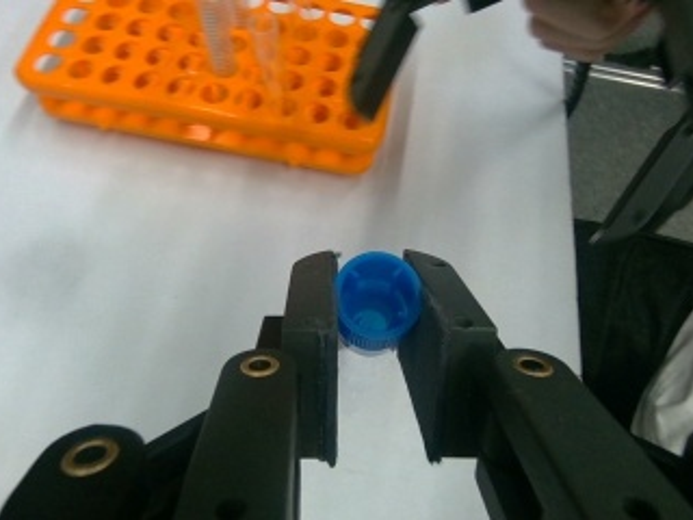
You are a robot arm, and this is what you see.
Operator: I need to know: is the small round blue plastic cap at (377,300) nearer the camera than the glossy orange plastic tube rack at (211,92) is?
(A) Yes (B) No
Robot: A
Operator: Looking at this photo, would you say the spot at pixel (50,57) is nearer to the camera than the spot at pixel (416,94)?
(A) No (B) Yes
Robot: B
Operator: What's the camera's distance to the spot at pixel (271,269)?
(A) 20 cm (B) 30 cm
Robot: B
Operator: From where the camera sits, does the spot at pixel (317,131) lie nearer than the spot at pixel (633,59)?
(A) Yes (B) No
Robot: A
